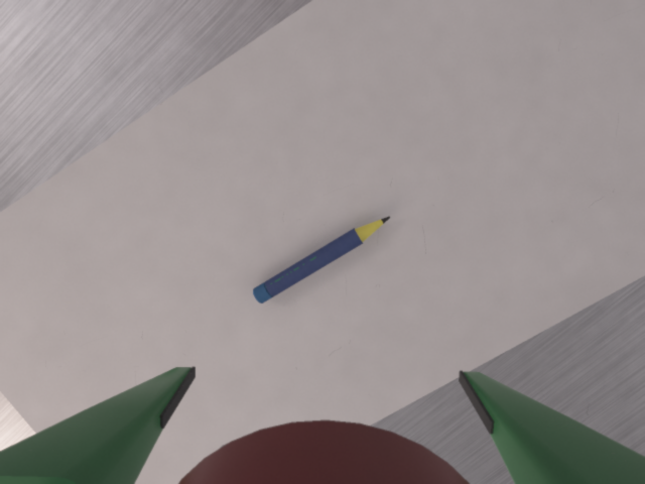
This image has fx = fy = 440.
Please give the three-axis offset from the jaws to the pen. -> Left by 7 millimetres / up by 15 millimetres / forward by 107 millimetres
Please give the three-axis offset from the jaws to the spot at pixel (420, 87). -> Right by 51 millimetres / up by 112 millimetres / forward by 116 millimetres
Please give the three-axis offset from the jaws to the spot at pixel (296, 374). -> Left by 20 millimetres / down by 62 millimetres / forward by 119 millimetres
